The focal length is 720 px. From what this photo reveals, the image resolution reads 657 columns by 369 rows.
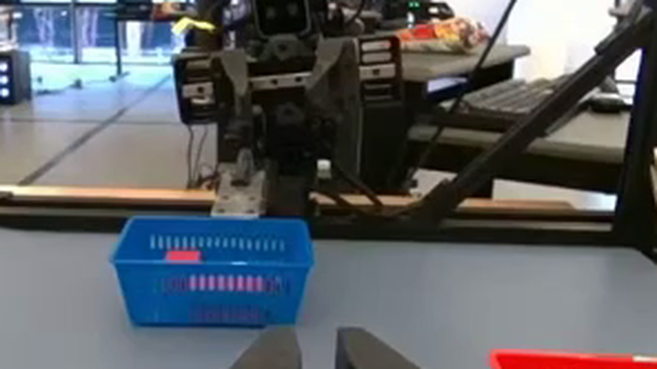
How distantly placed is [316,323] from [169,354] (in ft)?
0.41

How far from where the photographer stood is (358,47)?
582mm

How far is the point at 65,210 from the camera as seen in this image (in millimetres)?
768

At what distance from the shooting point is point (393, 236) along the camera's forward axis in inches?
30.49

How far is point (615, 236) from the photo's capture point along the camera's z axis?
793 millimetres

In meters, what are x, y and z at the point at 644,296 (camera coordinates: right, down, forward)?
(0.278, 0.101, 0.665)

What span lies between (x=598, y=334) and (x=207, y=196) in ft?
1.47

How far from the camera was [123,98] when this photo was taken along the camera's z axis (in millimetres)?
5693

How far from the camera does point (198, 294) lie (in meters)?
0.53

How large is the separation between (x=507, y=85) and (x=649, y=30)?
0.56 meters

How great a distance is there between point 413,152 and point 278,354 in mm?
972

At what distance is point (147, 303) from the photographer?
20.81 inches

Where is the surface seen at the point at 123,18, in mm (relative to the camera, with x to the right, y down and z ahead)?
(-1525, -1215, 5260)

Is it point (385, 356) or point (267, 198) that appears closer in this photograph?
point (385, 356)

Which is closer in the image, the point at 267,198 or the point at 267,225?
the point at 267,225

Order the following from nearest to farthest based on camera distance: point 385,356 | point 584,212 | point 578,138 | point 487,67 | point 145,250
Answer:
point 385,356, point 145,250, point 584,212, point 578,138, point 487,67

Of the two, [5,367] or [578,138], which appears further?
[578,138]

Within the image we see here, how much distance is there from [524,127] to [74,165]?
3.89 meters

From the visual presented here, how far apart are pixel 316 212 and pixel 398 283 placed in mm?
161

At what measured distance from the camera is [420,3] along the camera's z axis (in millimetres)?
1475

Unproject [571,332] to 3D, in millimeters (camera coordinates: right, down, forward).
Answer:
(190, 118, 584)

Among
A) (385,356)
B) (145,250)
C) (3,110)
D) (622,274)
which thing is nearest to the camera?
(385,356)

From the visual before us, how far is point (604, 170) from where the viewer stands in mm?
943
